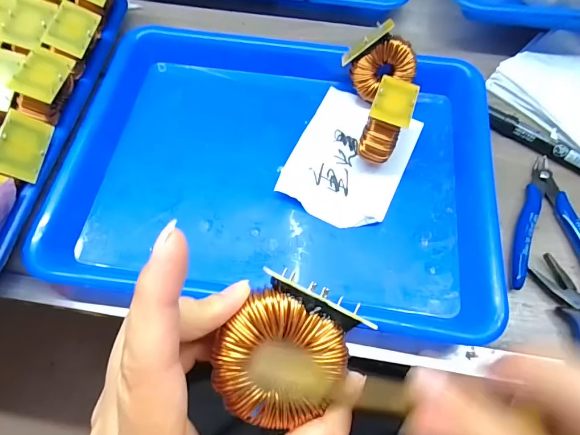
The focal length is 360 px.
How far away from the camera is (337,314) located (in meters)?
0.15

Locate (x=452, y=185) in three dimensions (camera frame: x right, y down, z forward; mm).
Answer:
(137, -27, 302)

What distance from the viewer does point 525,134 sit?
313 millimetres

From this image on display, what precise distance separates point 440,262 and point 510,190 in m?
0.10

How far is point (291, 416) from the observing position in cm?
14.2

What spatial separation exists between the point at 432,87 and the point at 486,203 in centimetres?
13.6

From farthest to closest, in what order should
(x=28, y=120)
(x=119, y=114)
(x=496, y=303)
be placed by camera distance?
(x=119, y=114) → (x=28, y=120) → (x=496, y=303)

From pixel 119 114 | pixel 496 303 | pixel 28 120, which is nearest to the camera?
pixel 496 303

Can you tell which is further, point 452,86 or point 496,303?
point 452,86

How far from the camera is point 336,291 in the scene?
0.879ft

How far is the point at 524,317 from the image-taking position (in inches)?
10.26

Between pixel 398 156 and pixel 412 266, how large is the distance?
0.10m

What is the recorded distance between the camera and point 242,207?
0.986ft

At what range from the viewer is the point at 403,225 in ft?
0.95

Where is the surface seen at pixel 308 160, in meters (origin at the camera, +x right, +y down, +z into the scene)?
(0.016, -0.049, 0.311)

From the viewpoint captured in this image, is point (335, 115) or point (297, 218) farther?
point (335, 115)

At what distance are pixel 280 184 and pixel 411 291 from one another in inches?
5.13

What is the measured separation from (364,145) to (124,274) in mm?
216

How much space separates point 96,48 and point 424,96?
1.045ft

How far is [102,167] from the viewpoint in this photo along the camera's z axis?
1.002 feet

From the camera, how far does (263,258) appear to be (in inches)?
10.90

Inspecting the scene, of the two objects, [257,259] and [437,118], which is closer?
[257,259]

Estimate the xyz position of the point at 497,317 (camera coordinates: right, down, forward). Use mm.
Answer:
(134, 64, 231)
